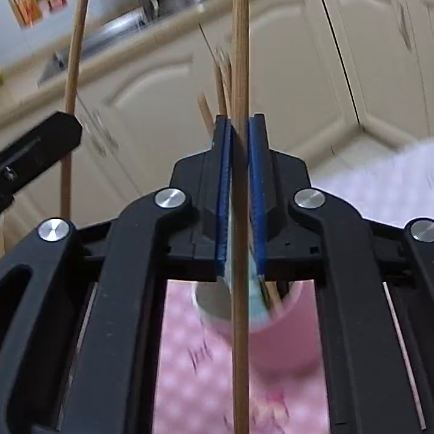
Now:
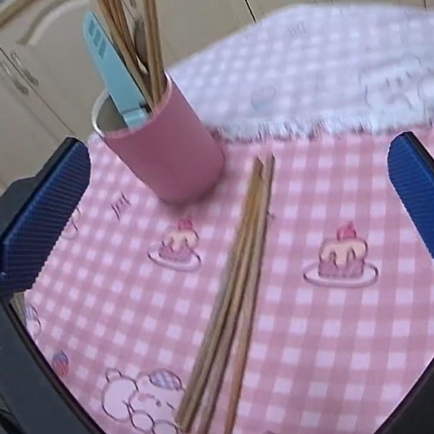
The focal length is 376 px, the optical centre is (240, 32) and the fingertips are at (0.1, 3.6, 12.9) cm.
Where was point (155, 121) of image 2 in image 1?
[276, 324]
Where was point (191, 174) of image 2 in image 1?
[297, 354]
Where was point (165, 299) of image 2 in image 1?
out of view
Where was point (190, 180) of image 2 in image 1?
[294, 359]
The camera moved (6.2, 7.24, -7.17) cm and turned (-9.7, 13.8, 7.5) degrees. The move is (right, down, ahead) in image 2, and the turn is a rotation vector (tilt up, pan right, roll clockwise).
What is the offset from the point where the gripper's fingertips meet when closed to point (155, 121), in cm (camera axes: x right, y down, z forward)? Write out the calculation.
Same point in image 1: (276, 324)
Lens distortion: too large to triangulate
Estimated depth ≈ 27.8 cm
Right of the camera ≈ -6.5 cm
Down from the camera ≈ 6.9 cm
From the fingertips = (right, down, depth) - fingertips = (-6.5, 6.9, 27.8) - (0.1, 3.6, 12.9) = (-6.6, 3.3, 14.9) cm
Between the fingers? no
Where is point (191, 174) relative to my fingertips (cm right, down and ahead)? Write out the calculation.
Same point in image 1: (297, 354)
Lens distortion: too large to triangulate
Estimated depth ≈ 31.4 cm
Right of the camera ≈ -4.3 cm
Down from the camera ≈ 12.6 cm
From the fingertips = (right, down, depth) - fingertips = (-4.3, 12.6, 31.4) - (0.1, 3.6, 12.9) = (-4.4, 9.0, 18.5) cm
Between the fingers? no
